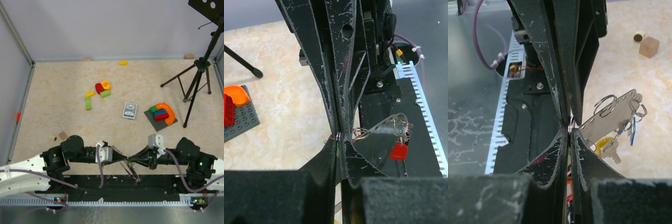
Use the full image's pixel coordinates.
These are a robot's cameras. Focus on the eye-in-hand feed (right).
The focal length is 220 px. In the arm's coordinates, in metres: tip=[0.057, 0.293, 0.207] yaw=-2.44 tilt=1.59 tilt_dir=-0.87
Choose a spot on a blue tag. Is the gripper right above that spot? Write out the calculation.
Blue tag: pixel (633, 130)
Spot straight below the gripper: (570, 132)
Gap right in the image ≈ 0.092 m
Gap up in the image ≈ 0.125 m
Image right, in the arm's axes = (cos(yaw), sin(yaw)) = (cos(-2.44), sin(-2.44)) = (-0.764, -0.645)
Image up, in the arm's axes = (-sin(yaw), cos(yaw)) = (0.645, -0.764)
Move = gap right · image right + gap up · image up = 0.092 · (-0.764, -0.645) + 0.125 · (0.645, -0.764) = (0.010, -0.155) m
New position = tip + move = (0.057, 0.293) + (0.010, -0.155) = (0.067, 0.138) m
Length of the move = √(0.010² + (-0.155)²) = 0.155 m
Lined up (within 0.02 m)? 0.155 ≥ 0.02, so no
